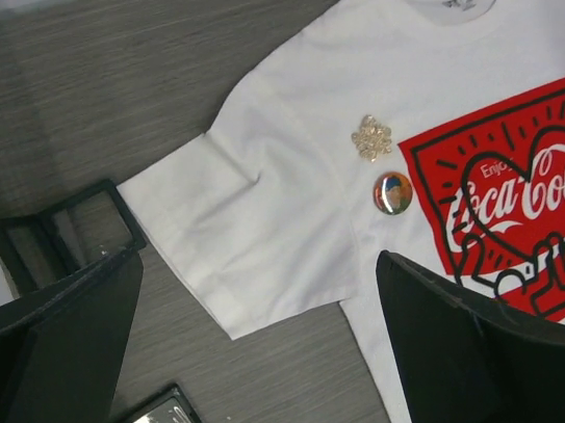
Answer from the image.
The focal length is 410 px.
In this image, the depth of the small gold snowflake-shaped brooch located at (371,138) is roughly 0.417 m.
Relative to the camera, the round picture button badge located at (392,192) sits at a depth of 0.421 m.
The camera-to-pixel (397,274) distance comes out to 0.128 m.
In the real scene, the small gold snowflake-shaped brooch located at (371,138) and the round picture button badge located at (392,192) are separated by 0.059 m, point to point.
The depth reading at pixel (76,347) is 0.096 m.
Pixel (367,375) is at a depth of 0.419 m.
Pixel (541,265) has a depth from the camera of 0.464 m.
